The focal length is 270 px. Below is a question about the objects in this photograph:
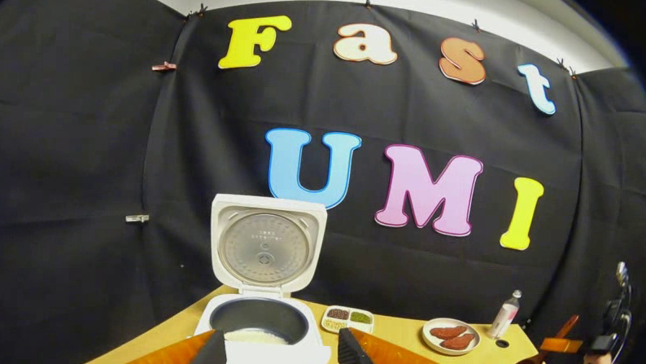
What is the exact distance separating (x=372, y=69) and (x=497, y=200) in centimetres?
68.4

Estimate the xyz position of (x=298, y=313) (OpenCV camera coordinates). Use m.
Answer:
(-0.044, 0.315, 0.488)

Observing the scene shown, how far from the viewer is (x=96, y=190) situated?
25.61 inches

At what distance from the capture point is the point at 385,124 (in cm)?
85.2

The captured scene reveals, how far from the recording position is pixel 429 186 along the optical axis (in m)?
0.831

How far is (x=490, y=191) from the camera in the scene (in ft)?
2.618

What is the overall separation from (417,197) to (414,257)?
233mm

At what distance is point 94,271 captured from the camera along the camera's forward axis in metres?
0.615

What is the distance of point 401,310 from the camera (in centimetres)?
82.6

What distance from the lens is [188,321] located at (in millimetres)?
550

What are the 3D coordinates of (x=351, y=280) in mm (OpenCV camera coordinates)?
(112, 386, 851)

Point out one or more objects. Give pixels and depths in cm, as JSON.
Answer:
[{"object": "white rice cooker", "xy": [268, 356], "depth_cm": 28.9}, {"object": "white plate", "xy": [449, 335], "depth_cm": 59.7}]

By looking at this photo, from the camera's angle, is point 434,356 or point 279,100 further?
point 279,100

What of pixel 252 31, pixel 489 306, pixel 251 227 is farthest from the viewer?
pixel 252 31

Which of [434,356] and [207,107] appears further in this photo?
[207,107]

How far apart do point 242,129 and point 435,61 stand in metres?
0.789

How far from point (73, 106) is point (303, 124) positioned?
811 mm

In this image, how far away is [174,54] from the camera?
0.909 meters
